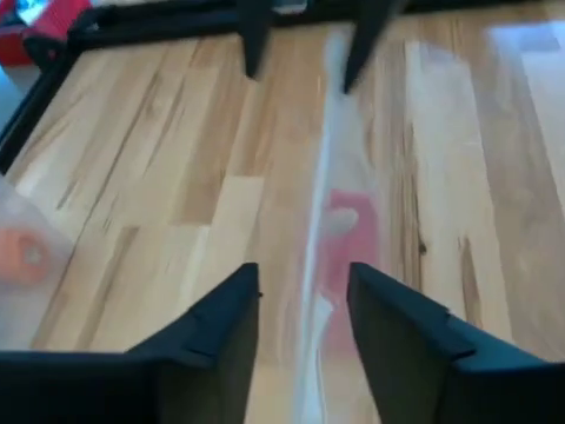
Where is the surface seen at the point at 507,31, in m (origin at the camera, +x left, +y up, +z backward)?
(-0.224, 0.180, -0.393)

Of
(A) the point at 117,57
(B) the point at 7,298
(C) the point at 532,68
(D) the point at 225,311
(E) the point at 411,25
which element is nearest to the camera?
(D) the point at 225,311

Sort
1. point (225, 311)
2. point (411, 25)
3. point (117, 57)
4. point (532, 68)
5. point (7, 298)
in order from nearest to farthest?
point (225, 311)
point (7, 298)
point (532, 68)
point (411, 25)
point (117, 57)

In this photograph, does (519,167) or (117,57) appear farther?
(117,57)

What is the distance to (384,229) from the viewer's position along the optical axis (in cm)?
29.9

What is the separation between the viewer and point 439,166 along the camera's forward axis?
32.1 cm

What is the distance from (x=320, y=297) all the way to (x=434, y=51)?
0.285 meters

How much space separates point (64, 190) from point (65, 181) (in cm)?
1.2

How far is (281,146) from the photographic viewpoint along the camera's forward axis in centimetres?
36.4

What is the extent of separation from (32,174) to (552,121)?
20.12 inches

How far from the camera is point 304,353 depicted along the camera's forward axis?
0.848 ft

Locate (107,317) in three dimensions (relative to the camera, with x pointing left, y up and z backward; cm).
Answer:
(14.2, -8.5, -29.8)

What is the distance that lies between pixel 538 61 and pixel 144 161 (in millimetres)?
389

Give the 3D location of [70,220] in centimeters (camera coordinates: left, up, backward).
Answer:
(21.0, -0.9, -36.2)

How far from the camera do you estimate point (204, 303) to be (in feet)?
0.255

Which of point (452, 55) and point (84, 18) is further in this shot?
point (84, 18)

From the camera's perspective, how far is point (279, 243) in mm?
308

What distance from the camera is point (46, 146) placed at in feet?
1.421

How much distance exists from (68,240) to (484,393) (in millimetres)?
368

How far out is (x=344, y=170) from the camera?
1.103 ft

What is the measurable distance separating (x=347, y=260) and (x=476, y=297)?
0.287 ft

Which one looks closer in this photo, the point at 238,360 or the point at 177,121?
the point at 238,360

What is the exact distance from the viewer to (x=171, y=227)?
0.336 m
